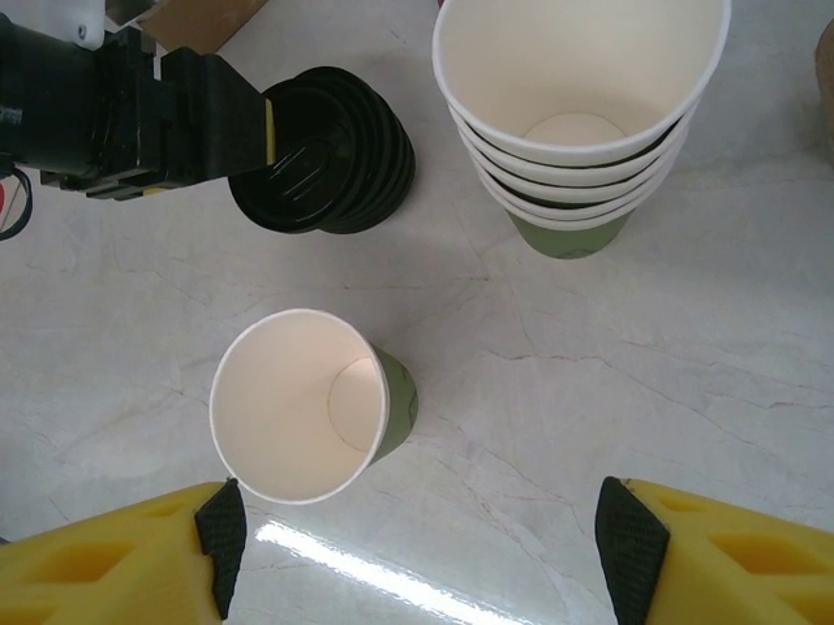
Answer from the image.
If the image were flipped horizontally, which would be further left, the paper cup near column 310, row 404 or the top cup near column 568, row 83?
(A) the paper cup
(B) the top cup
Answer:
B
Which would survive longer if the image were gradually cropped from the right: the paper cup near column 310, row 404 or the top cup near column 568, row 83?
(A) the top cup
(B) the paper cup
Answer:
B
